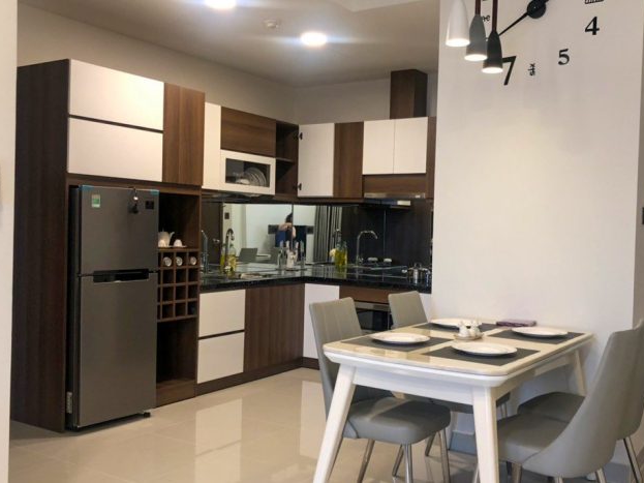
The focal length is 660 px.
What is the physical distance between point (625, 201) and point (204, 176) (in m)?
2.96

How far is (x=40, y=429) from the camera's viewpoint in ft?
12.9

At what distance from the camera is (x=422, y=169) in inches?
211

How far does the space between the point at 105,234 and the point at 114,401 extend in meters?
1.01

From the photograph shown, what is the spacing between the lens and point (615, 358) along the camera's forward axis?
7.48ft

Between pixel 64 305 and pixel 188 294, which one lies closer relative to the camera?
pixel 64 305

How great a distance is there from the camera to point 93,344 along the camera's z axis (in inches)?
153

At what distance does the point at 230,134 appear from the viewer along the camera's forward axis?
514 cm

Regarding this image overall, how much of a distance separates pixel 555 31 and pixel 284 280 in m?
2.88

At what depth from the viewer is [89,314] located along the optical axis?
152 inches

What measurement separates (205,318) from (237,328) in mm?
355

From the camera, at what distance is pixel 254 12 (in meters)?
4.28

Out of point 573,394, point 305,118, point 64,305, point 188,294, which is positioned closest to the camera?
point 573,394

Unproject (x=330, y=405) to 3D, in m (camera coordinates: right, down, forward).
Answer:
(0.04, 0.69, 2.77)

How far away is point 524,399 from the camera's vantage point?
138 inches

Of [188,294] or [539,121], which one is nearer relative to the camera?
[539,121]

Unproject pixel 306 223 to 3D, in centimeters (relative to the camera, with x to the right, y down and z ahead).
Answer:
(-14, -16, 622)

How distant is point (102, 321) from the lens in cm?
393

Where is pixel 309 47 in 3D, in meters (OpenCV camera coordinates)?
(-0.09, -1.49, 5.08)

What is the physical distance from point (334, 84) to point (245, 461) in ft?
13.3

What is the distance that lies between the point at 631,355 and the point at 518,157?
1.44m

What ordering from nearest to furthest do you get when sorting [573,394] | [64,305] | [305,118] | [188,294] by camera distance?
[573,394]
[64,305]
[188,294]
[305,118]

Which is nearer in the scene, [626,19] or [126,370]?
[626,19]
